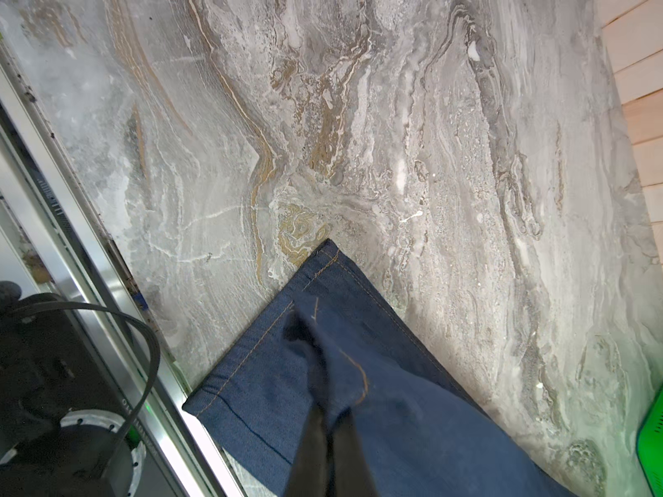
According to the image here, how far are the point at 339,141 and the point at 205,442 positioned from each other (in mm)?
251

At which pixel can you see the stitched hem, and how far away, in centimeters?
(255, 347), 20.9 centimeters

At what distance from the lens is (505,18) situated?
358mm

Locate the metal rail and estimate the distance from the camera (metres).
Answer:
(81, 240), 0.178 metres

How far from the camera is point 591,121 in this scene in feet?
1.399

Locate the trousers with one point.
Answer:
[394, 413]

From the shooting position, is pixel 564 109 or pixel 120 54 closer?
pixel 120 54

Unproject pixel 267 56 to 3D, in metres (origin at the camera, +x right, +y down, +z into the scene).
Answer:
(-0.053, -0.147, 0.233)

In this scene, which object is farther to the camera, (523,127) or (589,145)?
(589,145)

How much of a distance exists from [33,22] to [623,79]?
72.8 cm

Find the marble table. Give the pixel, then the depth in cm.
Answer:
[369,129], 26.8 cm

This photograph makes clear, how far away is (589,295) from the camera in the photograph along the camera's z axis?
401mm

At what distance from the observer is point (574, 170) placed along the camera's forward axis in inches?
15.81

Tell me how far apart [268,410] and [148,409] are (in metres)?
0.080

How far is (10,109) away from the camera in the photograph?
6.63 inches

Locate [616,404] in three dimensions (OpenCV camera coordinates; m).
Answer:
(0.428, 0.219, 0.418)

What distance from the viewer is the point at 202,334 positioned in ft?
0.662

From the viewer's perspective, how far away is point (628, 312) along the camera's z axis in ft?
1.456

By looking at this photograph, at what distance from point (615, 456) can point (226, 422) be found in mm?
567

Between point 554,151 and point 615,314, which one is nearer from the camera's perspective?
point 554,151

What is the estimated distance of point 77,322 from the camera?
18.0 cm
